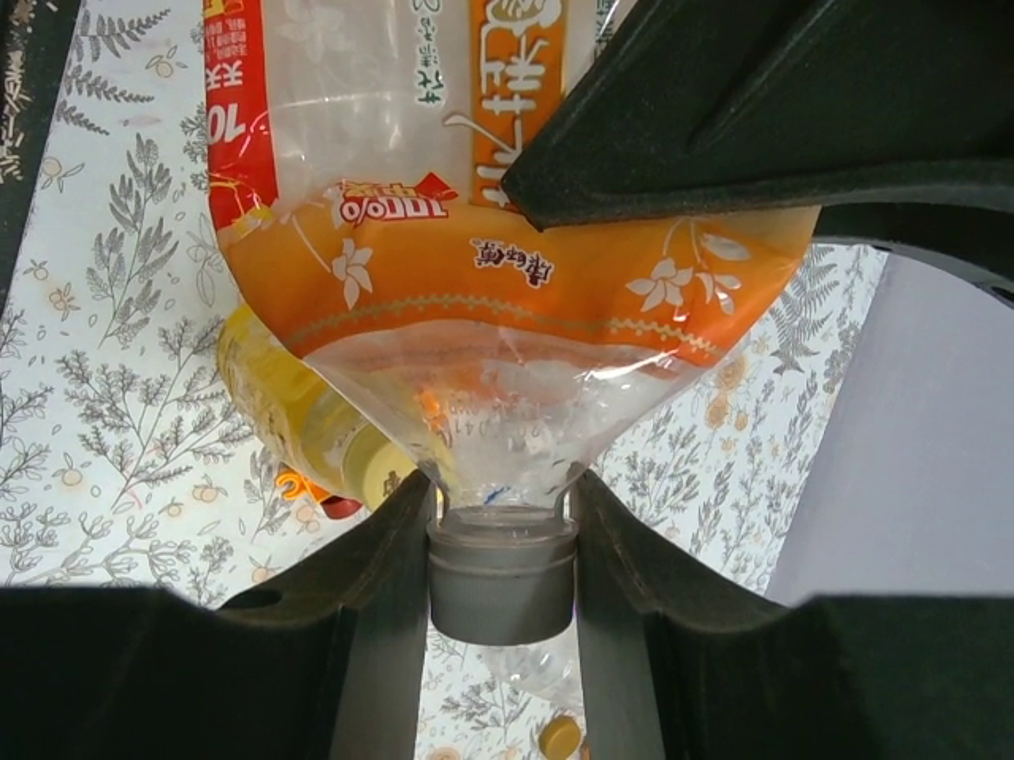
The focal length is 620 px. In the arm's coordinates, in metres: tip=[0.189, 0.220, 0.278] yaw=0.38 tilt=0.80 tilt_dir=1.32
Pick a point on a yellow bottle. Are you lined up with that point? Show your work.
Yellow bottle: at (308, 426)
Spot straight below the gripper: (275, 323)
Gap right in the picture ≈ -0.026 m (measured in the arm's xy plane; from this camera angle, the point appears right of the landing spot)
Gap up in the picture ≈ -0.010 m
Picture right, in the arm's axes = (cos(yaw), sin(yaw)) = (cos(0.38), sin(0.38)) = (0.929, 0.371)
Picture up, in the arm's axes = (-sin(yaw), cos(yaw)) = (-0.371, 0.929)
Move = gap right × picture right + gap up × picture up = -0.026 × (0.929, 0.371) + (-0.010) × (-0.371, 0.929) = (-0.020, -0.019) m
Target = tip + move = (0.189, 0.220) + (-0.020, -0.019) = (0.169, 0.201) m
Length of the move = √((-0.020)² + (-0.019)²) = 0.028 m
Lined up (within 0.02 m)? 0.028 ≥ 0.02, so no
